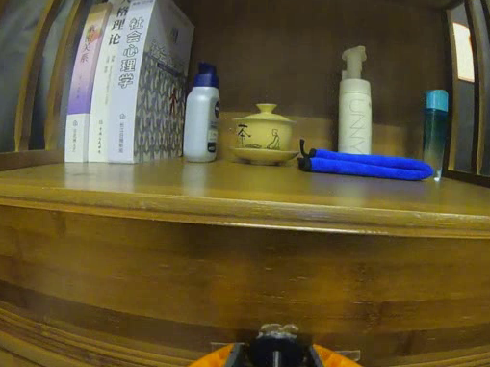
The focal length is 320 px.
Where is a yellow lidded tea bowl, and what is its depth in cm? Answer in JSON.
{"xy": [263, 135], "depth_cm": 34.2}
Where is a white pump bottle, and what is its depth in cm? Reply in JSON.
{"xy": [354, 105], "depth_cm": 36.7}
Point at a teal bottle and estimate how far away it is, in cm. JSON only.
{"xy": [435, 128], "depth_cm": 36.5}
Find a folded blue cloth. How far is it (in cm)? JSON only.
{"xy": [369, 165], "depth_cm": 30.5}
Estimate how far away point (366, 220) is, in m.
0.126
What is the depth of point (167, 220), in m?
0.127
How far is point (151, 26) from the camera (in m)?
0.268
